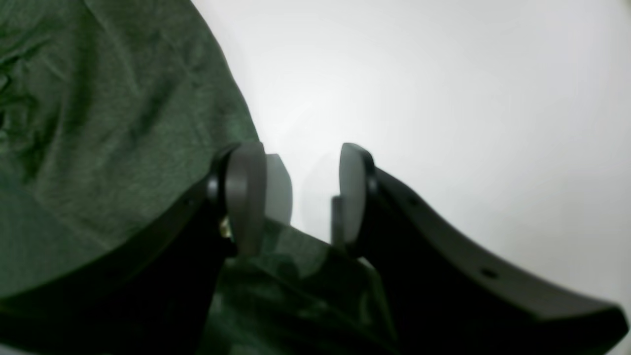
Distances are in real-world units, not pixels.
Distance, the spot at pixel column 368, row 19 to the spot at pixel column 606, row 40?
10.0 cm

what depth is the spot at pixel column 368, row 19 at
11.9 cm

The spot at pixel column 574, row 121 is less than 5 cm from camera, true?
no

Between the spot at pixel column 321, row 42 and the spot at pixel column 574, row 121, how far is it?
11.2 cm

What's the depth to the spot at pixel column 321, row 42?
12.1 cm

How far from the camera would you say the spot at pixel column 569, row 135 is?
11.1 cm

